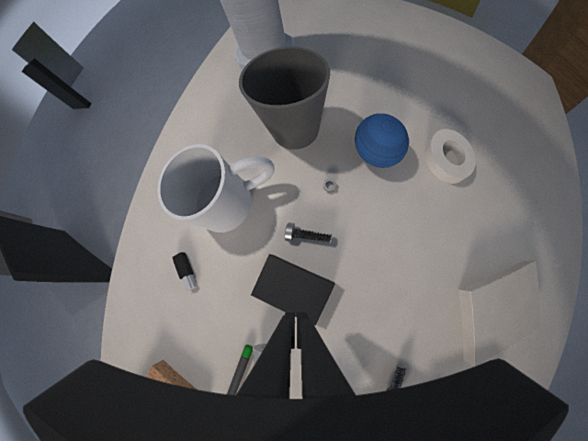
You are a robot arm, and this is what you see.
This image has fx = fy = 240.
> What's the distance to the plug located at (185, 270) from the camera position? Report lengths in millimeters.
237 millimeters
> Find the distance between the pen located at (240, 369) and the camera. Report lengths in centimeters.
21.2 centimeters
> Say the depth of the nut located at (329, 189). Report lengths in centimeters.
24.0 centimeters
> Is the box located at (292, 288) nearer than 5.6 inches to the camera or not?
no
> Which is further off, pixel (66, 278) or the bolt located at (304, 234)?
pixel (66, 278)
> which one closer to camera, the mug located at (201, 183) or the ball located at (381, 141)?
the ball
